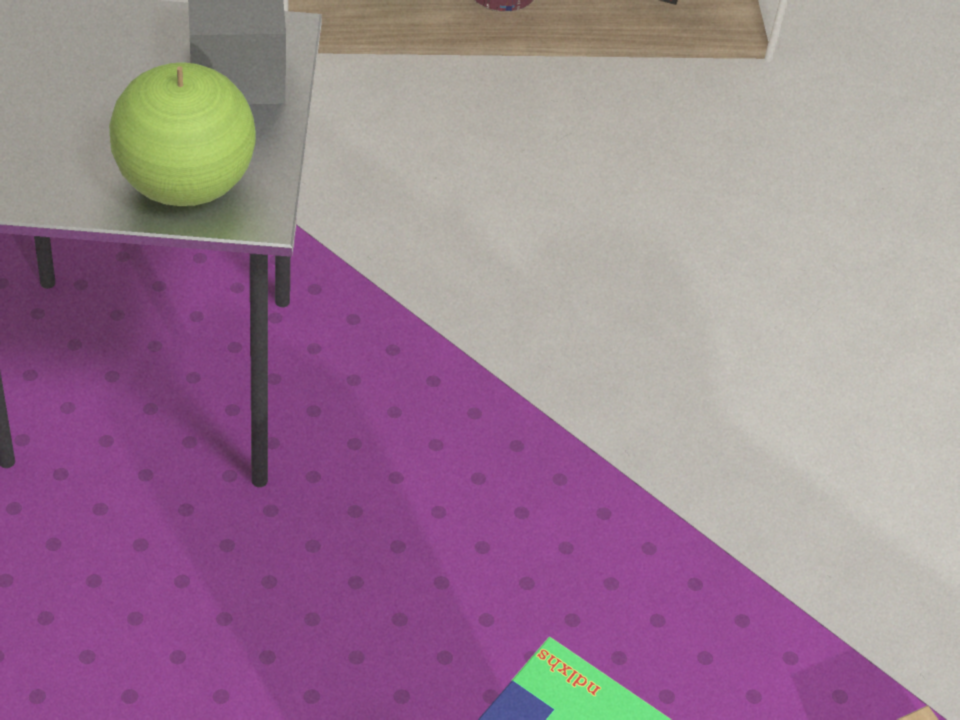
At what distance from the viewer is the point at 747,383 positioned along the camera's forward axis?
80.05 inches

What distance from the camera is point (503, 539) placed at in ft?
3.507

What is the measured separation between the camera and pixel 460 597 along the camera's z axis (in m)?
1.043

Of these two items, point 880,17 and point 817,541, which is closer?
point 817,541

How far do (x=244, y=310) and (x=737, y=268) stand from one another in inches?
41.92

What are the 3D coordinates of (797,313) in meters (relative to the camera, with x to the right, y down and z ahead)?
(0.336, -0.049, 2.100)

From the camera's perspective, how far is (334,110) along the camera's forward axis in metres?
2.235

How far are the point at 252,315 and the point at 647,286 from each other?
1176 mm

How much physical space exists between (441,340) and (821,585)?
83.9cm

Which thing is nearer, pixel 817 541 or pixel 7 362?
pixel 7 362

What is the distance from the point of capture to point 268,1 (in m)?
0.946

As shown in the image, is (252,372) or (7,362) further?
(7,362)

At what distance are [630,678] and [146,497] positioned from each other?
276 millimetres

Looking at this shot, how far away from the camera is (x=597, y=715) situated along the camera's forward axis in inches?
31.11

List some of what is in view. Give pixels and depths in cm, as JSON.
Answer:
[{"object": "block", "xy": [242, 44], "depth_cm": 93.4}]

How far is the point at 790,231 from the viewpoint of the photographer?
2175 mm

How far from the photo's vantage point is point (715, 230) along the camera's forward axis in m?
2.166

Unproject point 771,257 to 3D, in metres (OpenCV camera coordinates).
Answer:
(0.316, -0.111, 2.148)
